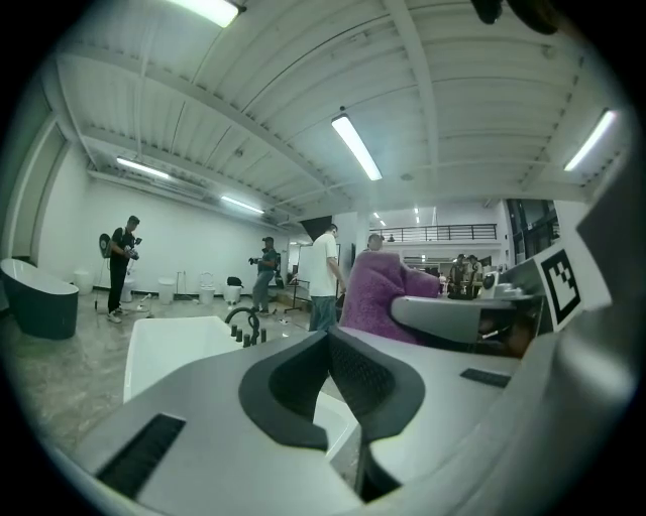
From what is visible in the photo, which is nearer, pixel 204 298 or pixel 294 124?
pixel 294 124

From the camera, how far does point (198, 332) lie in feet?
3.345

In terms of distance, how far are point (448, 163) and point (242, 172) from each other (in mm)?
3588

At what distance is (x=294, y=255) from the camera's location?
5.976 m

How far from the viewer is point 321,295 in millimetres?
1665

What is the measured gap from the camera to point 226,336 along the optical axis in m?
0.935

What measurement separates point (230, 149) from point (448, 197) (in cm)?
394.8

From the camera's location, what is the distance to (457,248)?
20.597 ft

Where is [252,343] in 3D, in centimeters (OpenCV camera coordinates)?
(-44.2, 55.1, 79.5)

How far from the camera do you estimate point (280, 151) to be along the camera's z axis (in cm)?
185.5

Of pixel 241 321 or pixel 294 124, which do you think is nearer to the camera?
pixel 294 124

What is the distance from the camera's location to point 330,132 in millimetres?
1699

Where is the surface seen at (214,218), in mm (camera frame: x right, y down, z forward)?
(-3215, -1020, 3784)

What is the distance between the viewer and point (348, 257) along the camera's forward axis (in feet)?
13.674

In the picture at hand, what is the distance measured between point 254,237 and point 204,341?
431.5 centimetres

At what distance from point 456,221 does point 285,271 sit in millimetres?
8256

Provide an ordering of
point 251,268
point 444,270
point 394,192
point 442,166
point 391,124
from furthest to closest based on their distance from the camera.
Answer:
point 444,270, point 251,268, point 394,192, point 442,166, point 391,124
